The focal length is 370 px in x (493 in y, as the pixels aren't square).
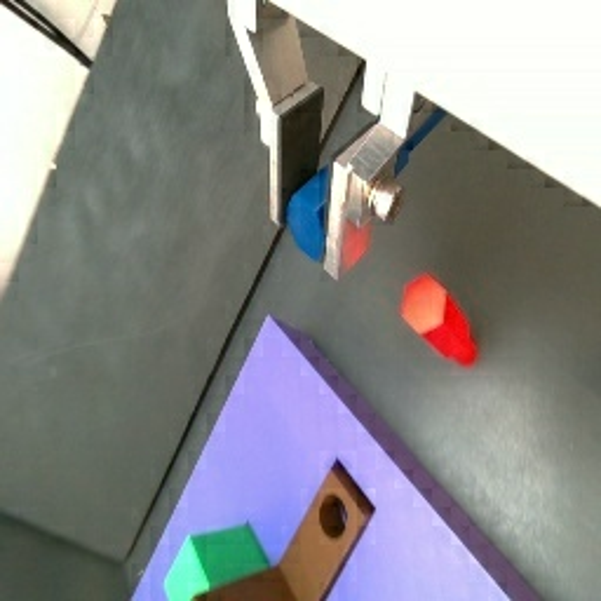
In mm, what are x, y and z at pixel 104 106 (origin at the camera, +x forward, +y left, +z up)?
(337, 175, 136)

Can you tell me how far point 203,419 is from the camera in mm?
392

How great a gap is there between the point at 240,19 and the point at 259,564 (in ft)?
0.78

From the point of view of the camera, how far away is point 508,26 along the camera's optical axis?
2.26 inches

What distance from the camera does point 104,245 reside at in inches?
14.05

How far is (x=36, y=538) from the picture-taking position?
0.39 metres

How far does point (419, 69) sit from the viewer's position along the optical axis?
2.78 inches

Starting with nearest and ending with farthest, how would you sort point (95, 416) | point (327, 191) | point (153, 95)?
point (327, 191) < point (153, 95) < point (95, 416)

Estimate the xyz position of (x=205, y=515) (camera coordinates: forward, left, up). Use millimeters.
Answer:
(293, 70, -128)

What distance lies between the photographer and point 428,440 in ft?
0.85

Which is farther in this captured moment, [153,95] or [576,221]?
[153,95]

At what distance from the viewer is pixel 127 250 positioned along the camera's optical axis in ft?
1.18

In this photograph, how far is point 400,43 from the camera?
0.07 metres

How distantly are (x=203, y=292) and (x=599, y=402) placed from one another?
318mm

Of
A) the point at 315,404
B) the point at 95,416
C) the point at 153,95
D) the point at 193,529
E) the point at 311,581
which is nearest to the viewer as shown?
the point at 311,581

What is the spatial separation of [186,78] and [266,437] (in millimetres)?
254

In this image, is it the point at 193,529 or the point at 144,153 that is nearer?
the point at 193,529

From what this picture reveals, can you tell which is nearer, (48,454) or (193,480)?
(193,480)

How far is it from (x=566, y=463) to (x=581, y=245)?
4.00 inches

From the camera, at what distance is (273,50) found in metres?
0.12

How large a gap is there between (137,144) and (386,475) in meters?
0.30

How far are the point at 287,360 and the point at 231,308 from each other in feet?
0.40

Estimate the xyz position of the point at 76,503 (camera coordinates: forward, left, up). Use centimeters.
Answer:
(39.6, 23.6, -16.4)
